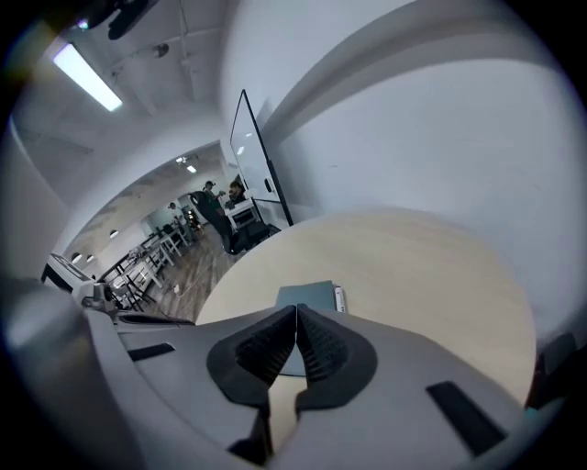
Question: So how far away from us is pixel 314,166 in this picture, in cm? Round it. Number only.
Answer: 104

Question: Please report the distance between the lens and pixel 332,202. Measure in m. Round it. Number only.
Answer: 1.07

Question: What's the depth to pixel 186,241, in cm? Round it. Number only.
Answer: 436

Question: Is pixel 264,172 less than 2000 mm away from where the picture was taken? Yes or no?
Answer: yes

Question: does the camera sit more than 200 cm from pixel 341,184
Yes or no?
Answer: no

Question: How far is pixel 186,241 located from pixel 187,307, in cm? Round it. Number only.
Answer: 382

